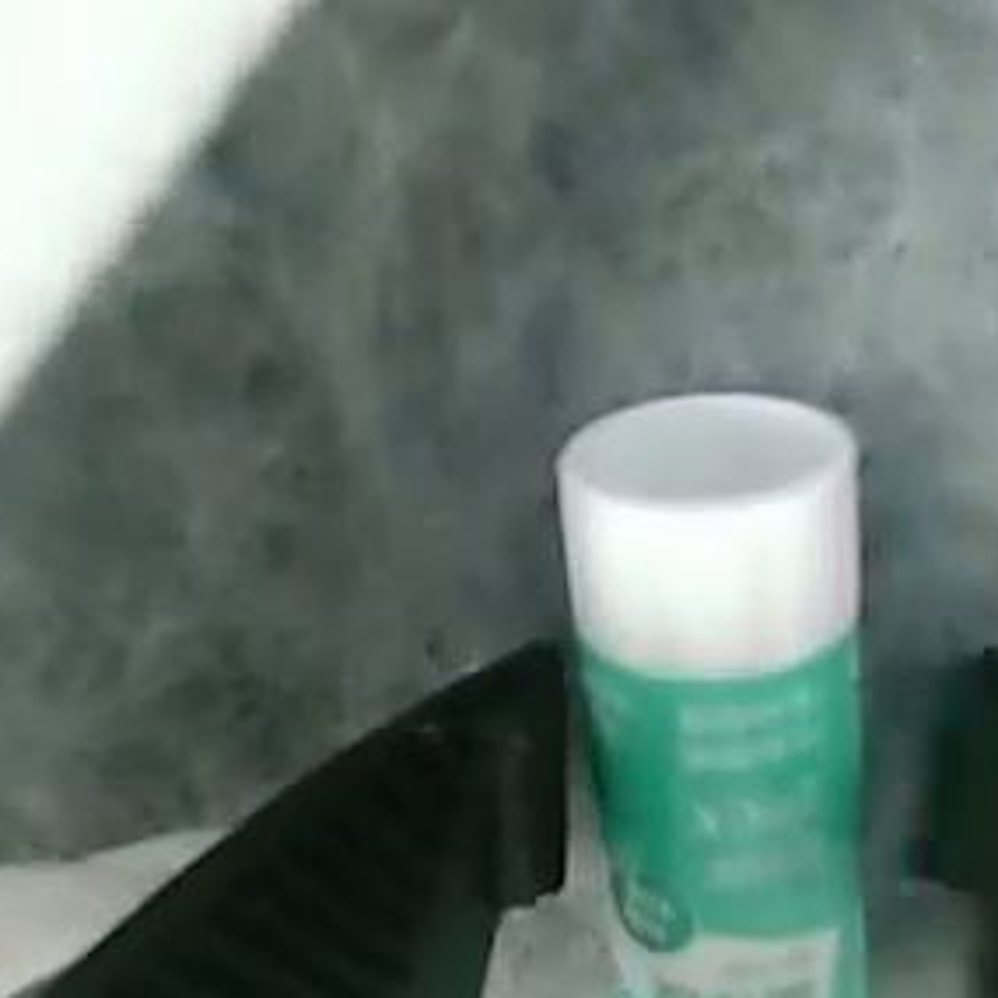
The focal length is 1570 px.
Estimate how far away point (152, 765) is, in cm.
14.1
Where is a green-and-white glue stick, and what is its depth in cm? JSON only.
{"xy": [716, 527], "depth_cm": 10.9}
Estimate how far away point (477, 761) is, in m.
0.117
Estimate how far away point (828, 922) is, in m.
0.123
